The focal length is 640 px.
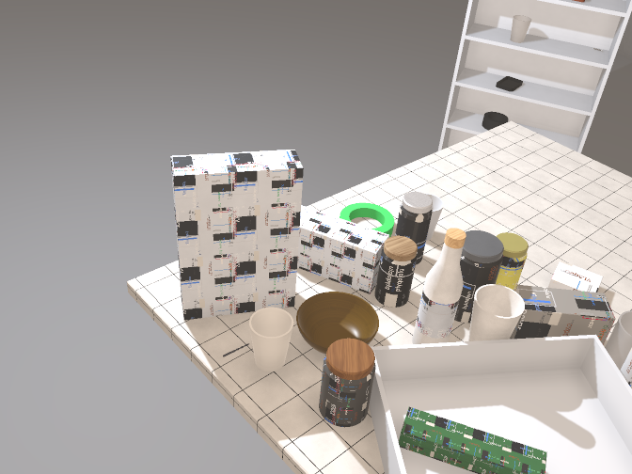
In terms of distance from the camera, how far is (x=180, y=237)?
0.985 m

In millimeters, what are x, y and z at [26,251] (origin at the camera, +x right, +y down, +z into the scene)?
(-1022, 52, 2309)

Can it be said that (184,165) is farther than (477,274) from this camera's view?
No

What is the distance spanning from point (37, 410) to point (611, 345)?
1.477 meters

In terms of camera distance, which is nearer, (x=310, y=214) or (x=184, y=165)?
(x=184, y=165)

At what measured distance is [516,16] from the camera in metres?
2.612

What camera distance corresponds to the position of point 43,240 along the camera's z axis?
7.764ft

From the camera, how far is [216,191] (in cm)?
95.2

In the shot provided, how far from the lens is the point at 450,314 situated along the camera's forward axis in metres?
1.010

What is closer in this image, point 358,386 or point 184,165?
point 358,386

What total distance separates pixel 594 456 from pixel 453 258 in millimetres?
353

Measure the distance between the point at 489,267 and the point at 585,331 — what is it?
195mm

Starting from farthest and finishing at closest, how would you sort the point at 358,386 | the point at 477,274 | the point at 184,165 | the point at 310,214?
1. the point at 310,214
2. the point at 477,274
3. the point at 184,165
4. the point at 358,386

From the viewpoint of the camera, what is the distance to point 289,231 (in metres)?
1.030

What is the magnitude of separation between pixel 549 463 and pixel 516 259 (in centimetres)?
34.6

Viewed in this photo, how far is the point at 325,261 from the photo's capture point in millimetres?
1179

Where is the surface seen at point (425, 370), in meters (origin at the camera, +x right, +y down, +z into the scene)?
(0.173, 0.211, 1.002)

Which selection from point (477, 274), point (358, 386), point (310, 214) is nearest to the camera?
point (358, 386)

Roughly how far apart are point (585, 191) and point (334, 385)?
3.155 feet

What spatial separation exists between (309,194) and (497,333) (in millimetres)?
1800

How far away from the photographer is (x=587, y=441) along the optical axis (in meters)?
0.934

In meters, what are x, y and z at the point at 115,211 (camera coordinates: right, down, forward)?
(-0.787, -0.101, 2.543)

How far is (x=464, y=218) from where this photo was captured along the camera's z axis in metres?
1.397
